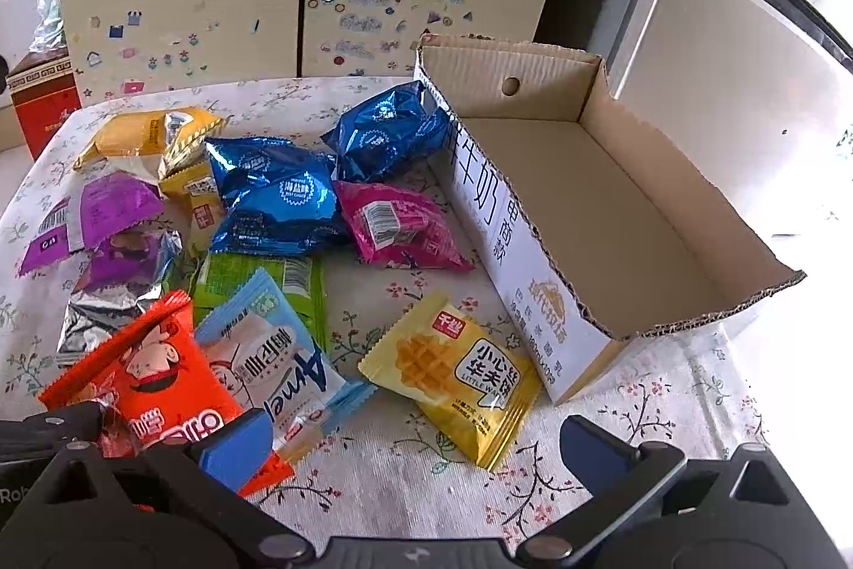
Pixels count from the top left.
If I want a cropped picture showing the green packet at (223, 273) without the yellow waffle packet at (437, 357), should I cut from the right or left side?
right
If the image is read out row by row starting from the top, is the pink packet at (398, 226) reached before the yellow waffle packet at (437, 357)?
yes
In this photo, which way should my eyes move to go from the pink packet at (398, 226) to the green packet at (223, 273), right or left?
left
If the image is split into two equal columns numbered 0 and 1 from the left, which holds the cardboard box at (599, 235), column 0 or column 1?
column 1
